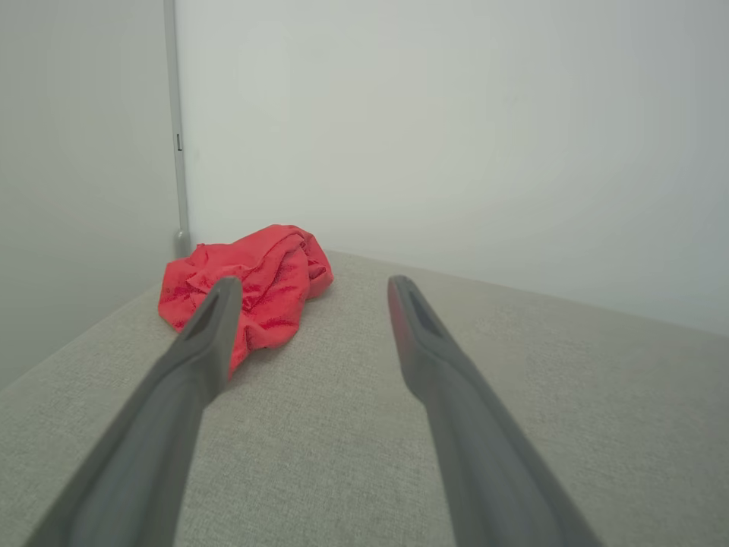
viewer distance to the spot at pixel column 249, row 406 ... 11.0 inches
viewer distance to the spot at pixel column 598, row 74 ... 23.2 inches
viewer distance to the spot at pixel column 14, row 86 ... 17.0 inches
